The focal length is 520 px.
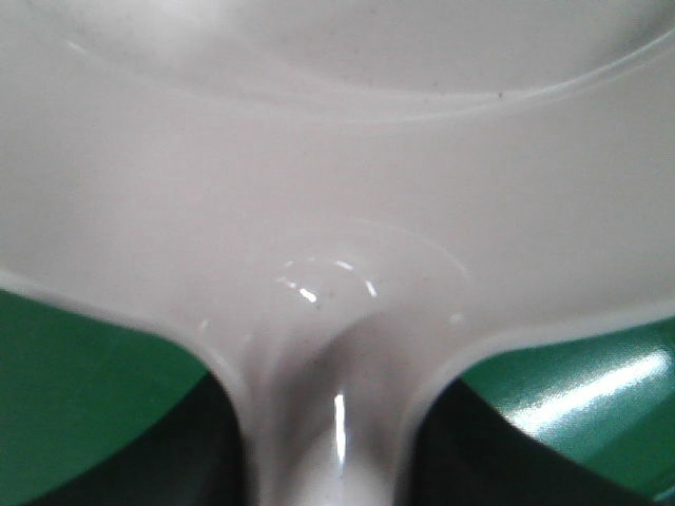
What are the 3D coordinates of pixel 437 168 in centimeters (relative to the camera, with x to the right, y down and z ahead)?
(2.9, -1.6, 13.4)

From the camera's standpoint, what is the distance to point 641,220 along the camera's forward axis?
125 millimetres

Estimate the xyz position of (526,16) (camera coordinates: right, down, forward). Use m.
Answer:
(0.049, -0.051, 0.125)

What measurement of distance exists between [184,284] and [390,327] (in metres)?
0.046

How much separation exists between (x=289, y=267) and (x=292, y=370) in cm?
2.6

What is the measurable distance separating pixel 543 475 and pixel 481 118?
0.091 m

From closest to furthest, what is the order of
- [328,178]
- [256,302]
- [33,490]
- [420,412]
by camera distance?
[420,412], [256,302], [328,178], [33,490]

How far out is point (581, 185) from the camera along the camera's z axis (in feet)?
0.454

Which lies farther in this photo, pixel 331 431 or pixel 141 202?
pixel 141 202

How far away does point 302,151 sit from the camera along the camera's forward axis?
0.133 m

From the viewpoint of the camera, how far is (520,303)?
0.379 ft

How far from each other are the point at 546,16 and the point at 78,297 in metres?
0.137

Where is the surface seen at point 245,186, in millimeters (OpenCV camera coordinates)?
(-20, -11, 129)

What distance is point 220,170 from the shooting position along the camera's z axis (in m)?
0.130

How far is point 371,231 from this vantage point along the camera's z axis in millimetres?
119

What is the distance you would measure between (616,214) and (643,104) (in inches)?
1.07

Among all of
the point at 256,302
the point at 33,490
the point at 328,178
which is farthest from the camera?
the point at 33,490

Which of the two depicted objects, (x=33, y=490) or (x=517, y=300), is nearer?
(x=517, y=300)

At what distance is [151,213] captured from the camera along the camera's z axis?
0.113 meters

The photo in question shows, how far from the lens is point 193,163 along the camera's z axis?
13.2 cm

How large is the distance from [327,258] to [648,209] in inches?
3.13

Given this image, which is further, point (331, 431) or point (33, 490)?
point (33, 490)

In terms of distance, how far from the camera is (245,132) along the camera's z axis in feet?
0.437
